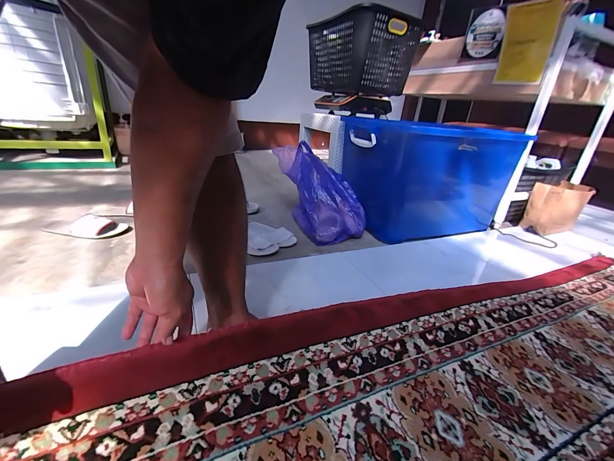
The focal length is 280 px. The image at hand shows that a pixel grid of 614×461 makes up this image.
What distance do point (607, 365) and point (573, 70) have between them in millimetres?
1441

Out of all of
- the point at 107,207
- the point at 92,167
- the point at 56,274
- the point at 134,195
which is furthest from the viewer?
the point at 92,167

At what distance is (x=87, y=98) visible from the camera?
69.72 inches

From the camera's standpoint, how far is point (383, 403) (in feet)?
1.56

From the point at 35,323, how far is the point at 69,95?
176.2cm

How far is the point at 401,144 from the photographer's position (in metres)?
1.06

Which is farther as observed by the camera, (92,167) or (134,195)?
(92,167)

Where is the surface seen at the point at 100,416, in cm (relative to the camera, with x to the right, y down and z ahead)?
(-26.0, 23.5, 36.0)

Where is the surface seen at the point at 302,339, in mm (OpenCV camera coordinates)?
(-7, 192, 501)

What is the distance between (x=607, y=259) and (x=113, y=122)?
316.4cm

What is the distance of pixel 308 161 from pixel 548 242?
1162 millimetres

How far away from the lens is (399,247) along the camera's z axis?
112.9 cm

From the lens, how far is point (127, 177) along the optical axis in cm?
164.6

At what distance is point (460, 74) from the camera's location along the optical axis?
5.367 feet

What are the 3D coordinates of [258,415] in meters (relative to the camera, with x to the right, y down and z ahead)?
(-0.071, 0.270, 0.417)

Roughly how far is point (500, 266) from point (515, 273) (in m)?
0.07

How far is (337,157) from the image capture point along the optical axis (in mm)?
1409

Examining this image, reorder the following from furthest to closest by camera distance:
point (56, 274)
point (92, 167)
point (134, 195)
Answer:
point (92, 167) > point (56, 274) > point (134, 195)

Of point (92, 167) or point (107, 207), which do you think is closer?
point (107, 207)

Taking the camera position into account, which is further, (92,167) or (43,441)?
(92,167)

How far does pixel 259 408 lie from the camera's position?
423mm

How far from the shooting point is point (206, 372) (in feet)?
1.40

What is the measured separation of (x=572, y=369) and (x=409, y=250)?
589mm
